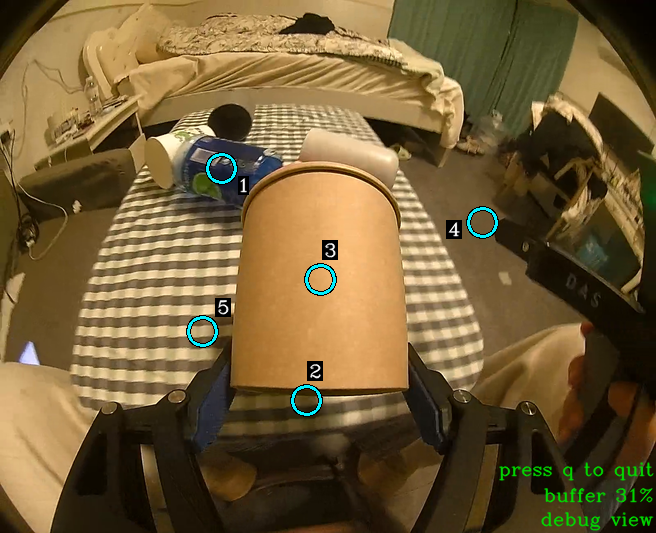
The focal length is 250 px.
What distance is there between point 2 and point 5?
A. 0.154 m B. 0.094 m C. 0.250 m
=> B
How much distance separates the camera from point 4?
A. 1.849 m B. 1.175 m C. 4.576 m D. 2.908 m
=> B
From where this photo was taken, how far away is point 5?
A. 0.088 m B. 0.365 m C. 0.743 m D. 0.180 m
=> D
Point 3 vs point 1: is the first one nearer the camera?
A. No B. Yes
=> B
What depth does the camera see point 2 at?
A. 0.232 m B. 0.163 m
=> B
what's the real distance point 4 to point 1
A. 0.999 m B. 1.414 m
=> B
